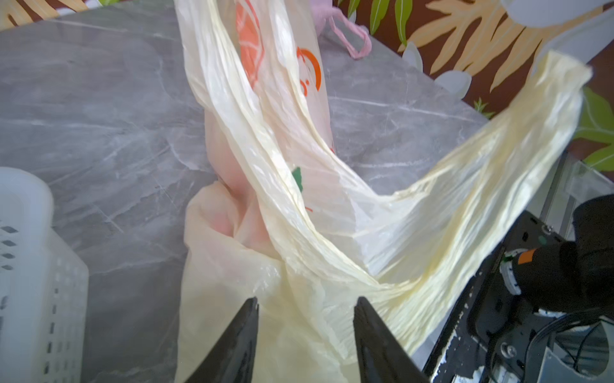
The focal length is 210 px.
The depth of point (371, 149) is 33.3 cm.
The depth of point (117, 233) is 22.8 cm.
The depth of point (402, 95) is 40.4 cm.
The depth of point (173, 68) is 34.7 cm.
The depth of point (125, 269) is 21.5 cm.
